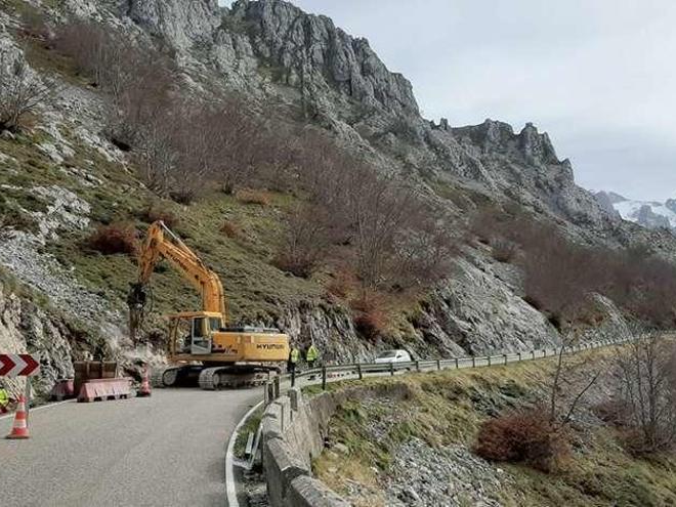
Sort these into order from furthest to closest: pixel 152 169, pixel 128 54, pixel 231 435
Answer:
pixel 128 54 → pixel 152 169 → pixel 231 435

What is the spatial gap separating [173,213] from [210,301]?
1814 centimetres

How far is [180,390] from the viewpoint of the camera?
23561 mm

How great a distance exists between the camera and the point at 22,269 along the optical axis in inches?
993

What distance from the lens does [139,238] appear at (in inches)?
1372

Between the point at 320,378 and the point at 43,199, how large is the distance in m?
16.9

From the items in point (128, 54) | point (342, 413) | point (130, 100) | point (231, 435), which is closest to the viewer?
point (231, 435)

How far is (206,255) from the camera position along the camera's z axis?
131 ft

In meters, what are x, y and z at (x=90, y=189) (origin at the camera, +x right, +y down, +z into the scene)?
(-14.25, -3.66, 38.62)

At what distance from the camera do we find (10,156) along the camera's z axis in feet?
121

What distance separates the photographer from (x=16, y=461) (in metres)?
9.76

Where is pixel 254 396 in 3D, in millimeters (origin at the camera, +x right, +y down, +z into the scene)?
(-2701, 4635, 21825)

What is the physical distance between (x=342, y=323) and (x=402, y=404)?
1371 centimetres

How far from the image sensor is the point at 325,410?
20.3m

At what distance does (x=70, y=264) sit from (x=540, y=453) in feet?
68.3

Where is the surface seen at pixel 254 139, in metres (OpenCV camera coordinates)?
(-8.92, -12.13, 72.03)

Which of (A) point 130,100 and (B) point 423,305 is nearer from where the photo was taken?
(B) point 423,305

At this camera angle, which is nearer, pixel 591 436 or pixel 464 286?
pixel 591 436

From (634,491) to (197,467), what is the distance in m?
24.3

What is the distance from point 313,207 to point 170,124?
14.1 m

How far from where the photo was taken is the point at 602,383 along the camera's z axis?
4945 cm

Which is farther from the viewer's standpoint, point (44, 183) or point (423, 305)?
point (423, 305)

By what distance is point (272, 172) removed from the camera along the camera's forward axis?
70.7 metres
